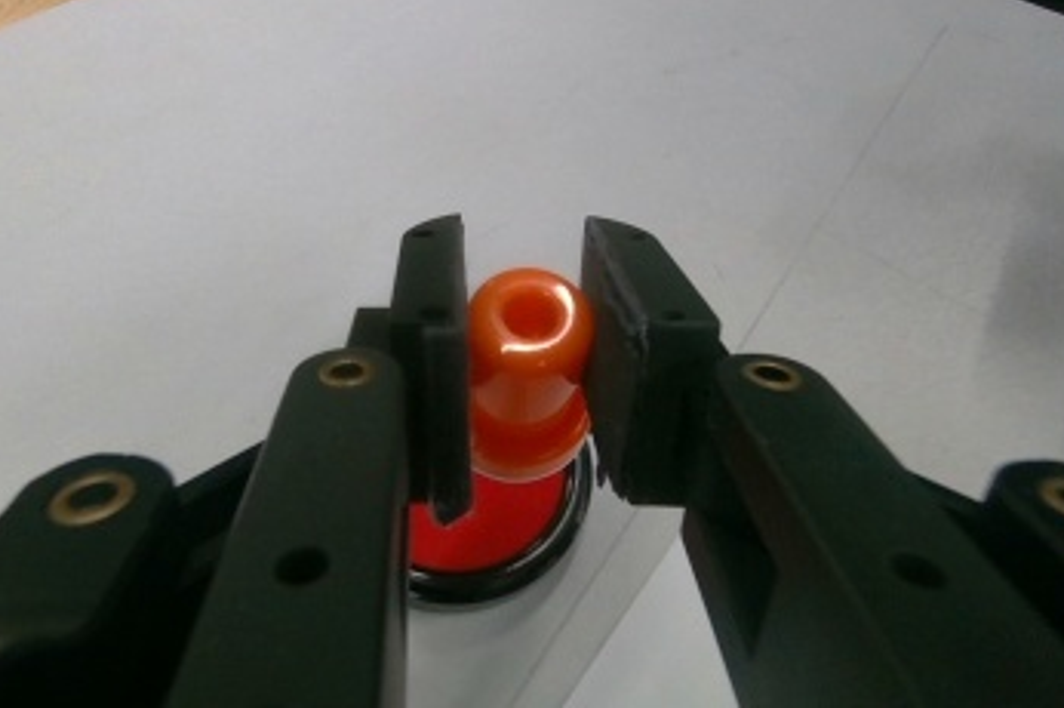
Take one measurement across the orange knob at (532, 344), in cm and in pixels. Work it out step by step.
Physical size ≈ 3.3 cm
Edges: (532, 269), (532, 478)
Size in the image = 478 - 269 = 209 px
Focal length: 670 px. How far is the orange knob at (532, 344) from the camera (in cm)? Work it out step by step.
Depth = focal length × physical size / size in the image = 670 × 3.3 / 209 = 10.6 cm
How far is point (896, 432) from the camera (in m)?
0.195
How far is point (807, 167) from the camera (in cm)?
26.0
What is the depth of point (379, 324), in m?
0.090
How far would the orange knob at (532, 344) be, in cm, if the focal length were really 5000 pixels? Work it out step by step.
Depth = focal length × physical size / size in the image = 5000 × 3.3 / 209 = 78.9 cm
